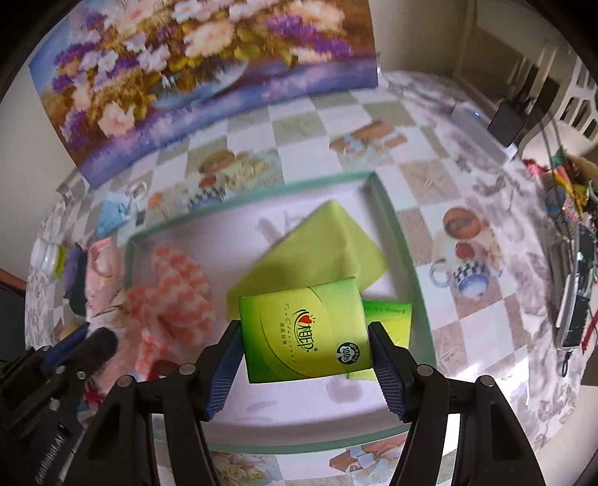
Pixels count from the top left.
<question>Which is the more distant of pixel column 363, row 331 and pixel column 264, row 147?</question>
<answer>Pixel column 264, row 147</answer>
<question>What's the z-distance of pixel column 445, row 155 from the camera? Report lengths in cm.</question>
<answer>23.2 centimetres</answer>
<question>How far from pixel column 445, row 155 is pixel column 363, row 331? Report lengths in cm.</question>
<answer>26.6 centimetres</answer>
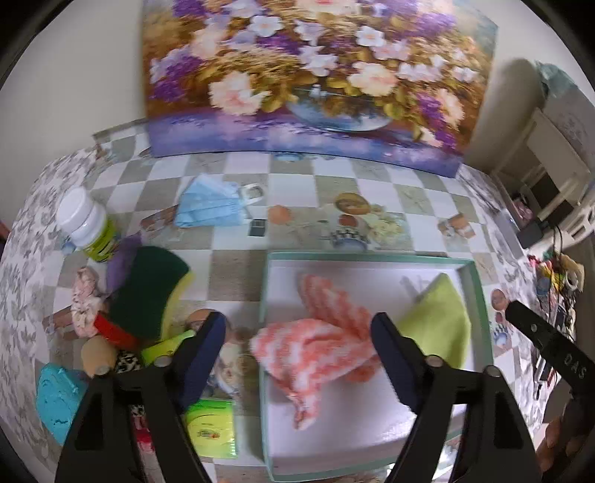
<question>Which is the more distant of pixel column 346, row 299 and pixel column 460, row 208?</question>
<answer>Pixel column 460, row 208</answer>
<question>What's the z-distance of pixel column 245, row 268 from the camera? Report lengths in cm.</question>
<answer>24.9 centimetres</answer>
<question>How far from pixel column 346, row 299 is pixel column 460, row 208? Report lengths in cm.</question>
<answer>32.1 centimetres</answer>
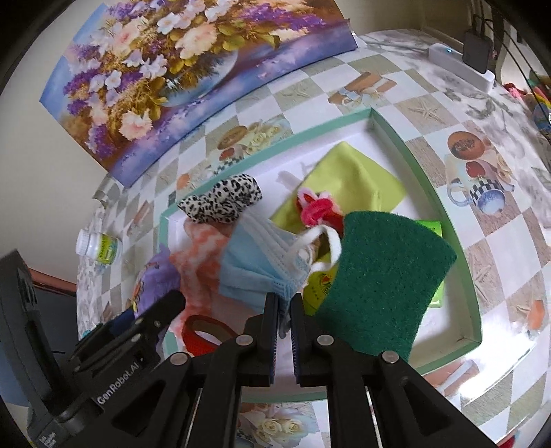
<question>Which is the more distant of pixel column 235, row 291 and pixel column 222, row 78?</question>
<answer>Pixel column 222, row 78</answer>
<question>What's the z-distance of pixel column 449, row 201 from the camera? Report lengths in cm.</question>
<answer>14.3 centimetres</answer>
<question>How far from pixel column 449, row 201 is pixel column 206, row 173? Report lengths in cm.</question>
<answer>30.0 centimetres</answer>
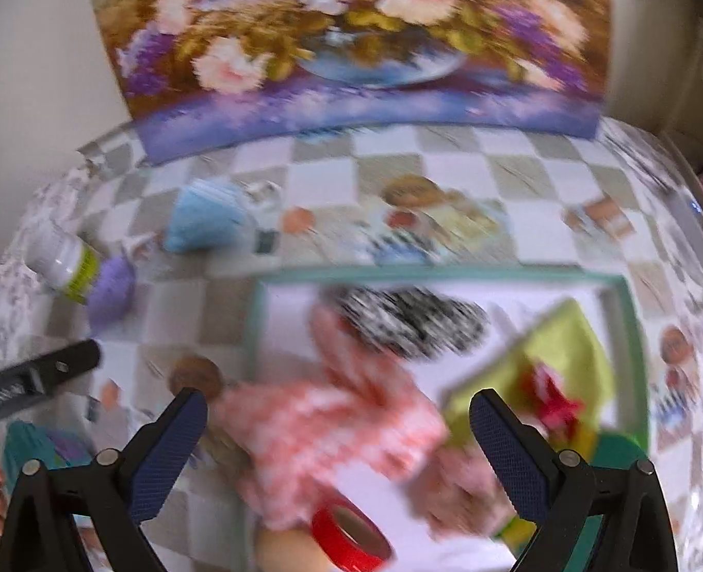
<question>Which is the more distant of pixel column 468, row 521 and pixel column 180, row 63?</question>
<answer>Pixel column 180, row 63</answer>
<question>What's the z-distance of pixel column 261, row 215 from the camera? Report lengths in cm.</question>
<answer>27.9 centimetres</answer>
<question>How far from pixel column 207, row 477 is pixel column 100, row 391? Report lengths in cm.</question>
<answer>14.5 centimetres</answer>
